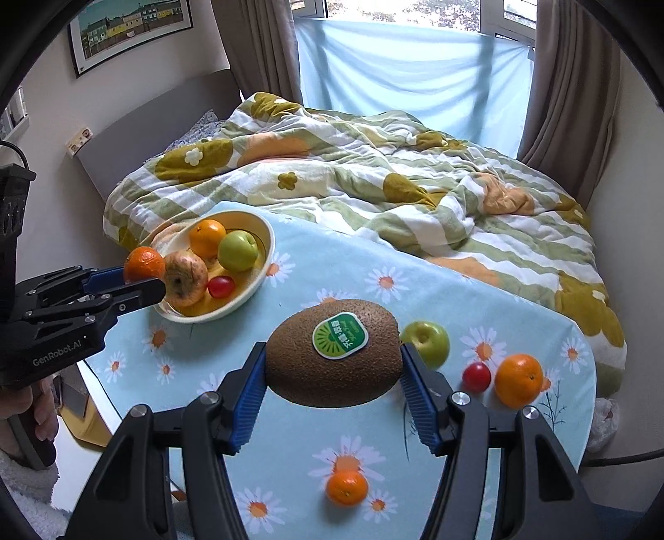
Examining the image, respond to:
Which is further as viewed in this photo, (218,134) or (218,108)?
(218,108)

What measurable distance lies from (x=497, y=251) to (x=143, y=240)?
1136mm

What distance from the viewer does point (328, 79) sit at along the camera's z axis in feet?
3.859

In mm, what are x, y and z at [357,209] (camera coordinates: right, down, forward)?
(67, -203, 676)

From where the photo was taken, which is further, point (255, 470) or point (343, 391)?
point (255, 470)

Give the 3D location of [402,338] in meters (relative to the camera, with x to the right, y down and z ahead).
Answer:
(0.065, 0.051, 0.230)

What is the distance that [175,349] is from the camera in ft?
0.917

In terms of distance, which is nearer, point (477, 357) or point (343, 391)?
point (343, 391)

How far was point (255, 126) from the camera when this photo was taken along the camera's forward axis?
3.019 feet

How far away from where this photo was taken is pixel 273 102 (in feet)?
2.955

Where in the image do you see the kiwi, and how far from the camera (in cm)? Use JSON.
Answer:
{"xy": [332, 353], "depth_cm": 9.5}

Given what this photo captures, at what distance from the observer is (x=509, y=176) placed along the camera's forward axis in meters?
0.760

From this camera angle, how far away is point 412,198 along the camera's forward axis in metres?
0.641

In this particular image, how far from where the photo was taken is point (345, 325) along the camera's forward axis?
0.330ft

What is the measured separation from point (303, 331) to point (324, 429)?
169mm

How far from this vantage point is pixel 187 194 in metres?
0.760

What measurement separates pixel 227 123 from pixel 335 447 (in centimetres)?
123.8

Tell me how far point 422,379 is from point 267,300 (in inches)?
9.97
